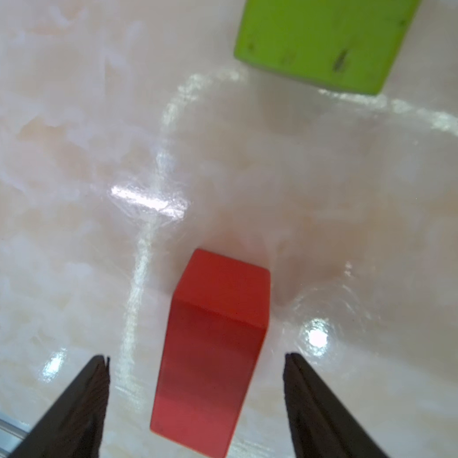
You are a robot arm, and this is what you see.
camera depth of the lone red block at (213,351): 3.6 inches
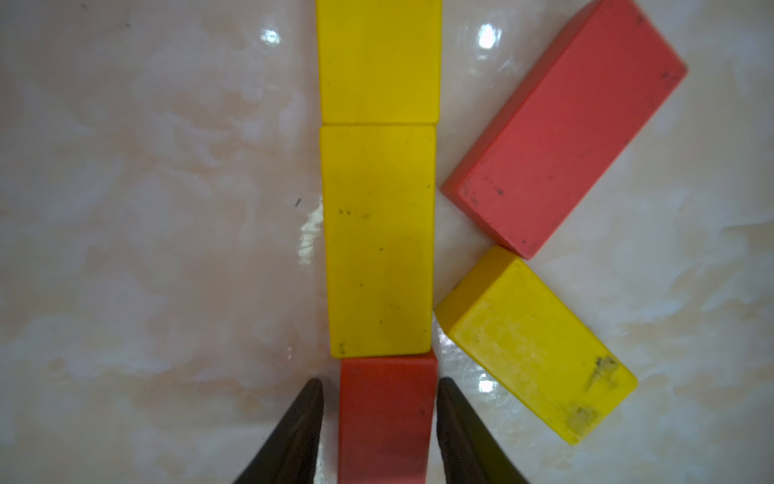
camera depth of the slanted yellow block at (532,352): 3.3 inches
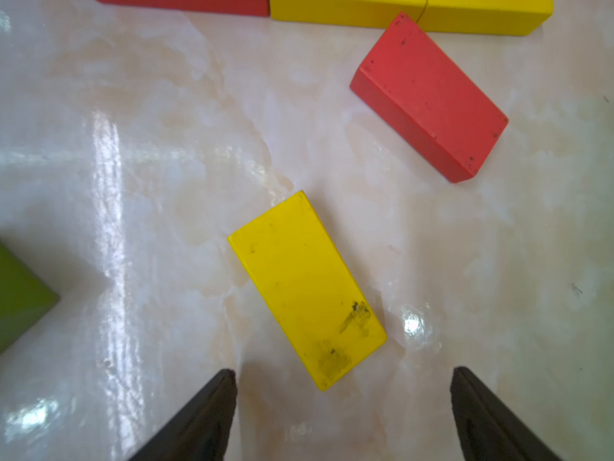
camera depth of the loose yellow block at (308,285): 3.6 inches
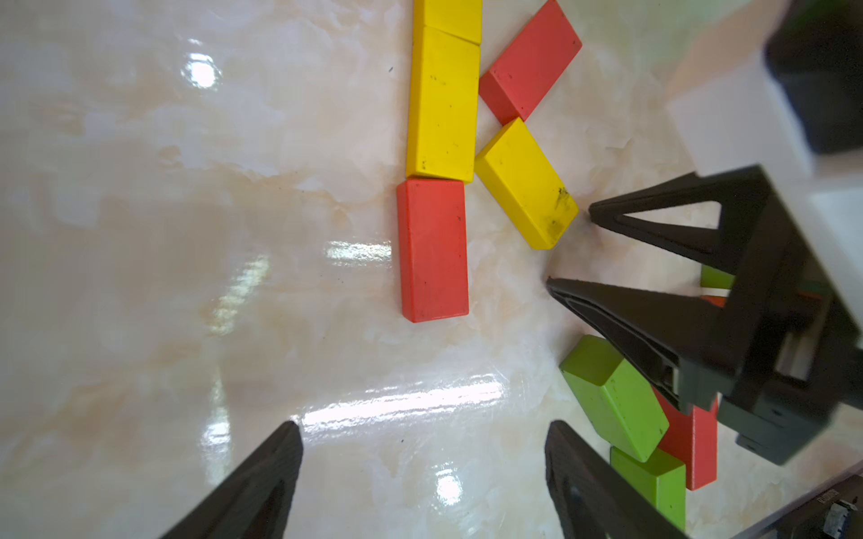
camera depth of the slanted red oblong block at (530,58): 6.0 inches
